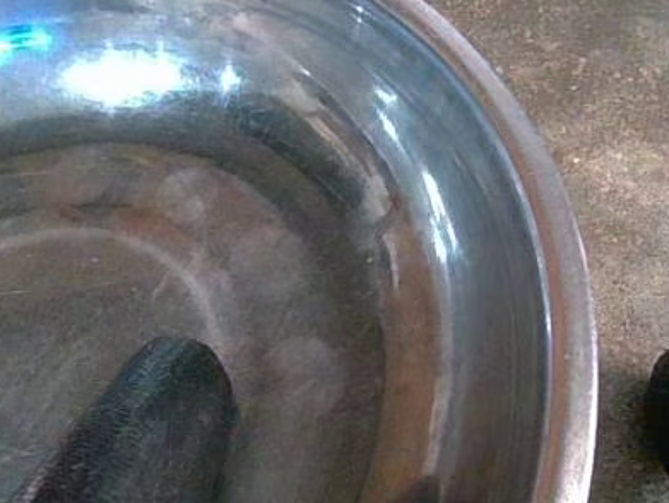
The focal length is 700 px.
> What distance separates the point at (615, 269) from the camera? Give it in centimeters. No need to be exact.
Approximately 12 cm.
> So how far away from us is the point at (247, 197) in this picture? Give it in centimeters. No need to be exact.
Approximately 13 cm.
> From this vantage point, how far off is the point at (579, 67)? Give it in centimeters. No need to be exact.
Approximately 15 cm.
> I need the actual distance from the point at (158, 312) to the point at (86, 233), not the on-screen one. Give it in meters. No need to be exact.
Approximately 0.02 m.
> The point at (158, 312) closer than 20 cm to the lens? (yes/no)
Yes.
